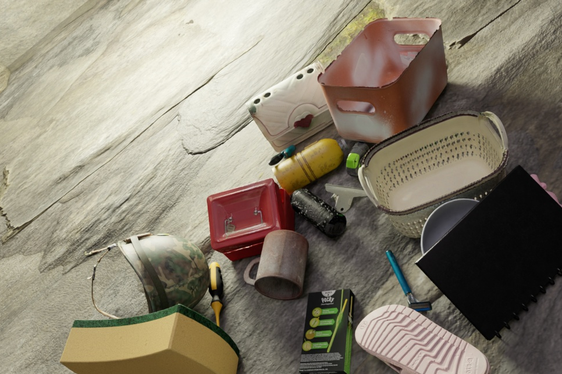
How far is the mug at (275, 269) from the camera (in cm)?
100.7
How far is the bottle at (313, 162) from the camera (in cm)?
114.7
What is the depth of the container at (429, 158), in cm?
95.0
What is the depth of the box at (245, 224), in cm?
110.4
